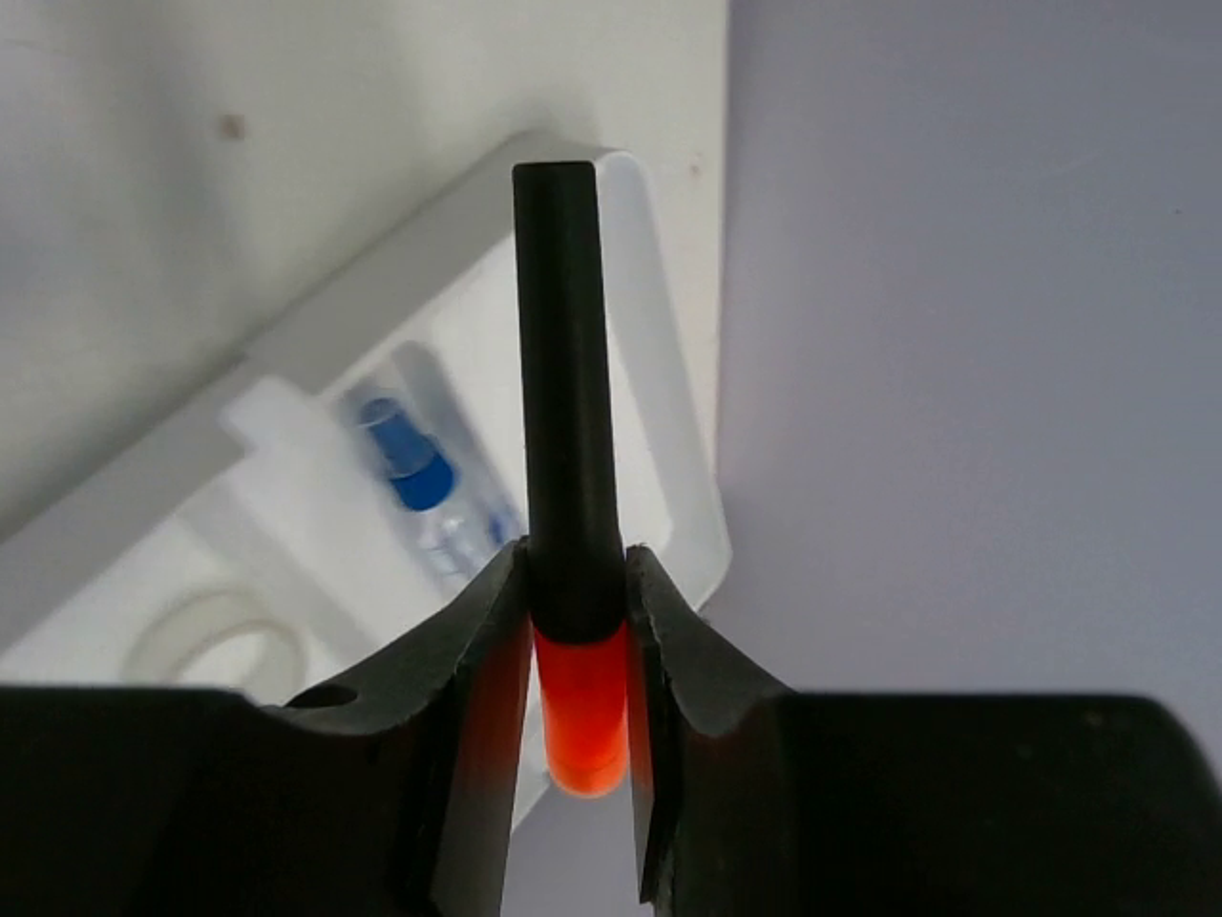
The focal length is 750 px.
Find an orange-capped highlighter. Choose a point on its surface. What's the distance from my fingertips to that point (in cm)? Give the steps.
Where the fingertips would meet: pixel (580, 553), depth ≈ 14.9 cm
Orange-capped highlighter: pixel (575, 549), depth ≈ 12.3 cm
Forward = object depth - fingertip depth = 12.3 - 14.9 = -2.6 cm
Right of the fingertips ≈ 0.0 cm
Down from the fingertips ≈ -0.4 cm
Total distance = √(forward² + right² + down²) = √((-2.6)² + 0.0² + (-0.4)²) = 2.6 cm
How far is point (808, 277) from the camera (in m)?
0.358
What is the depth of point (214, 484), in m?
0.182
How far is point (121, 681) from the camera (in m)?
0.221
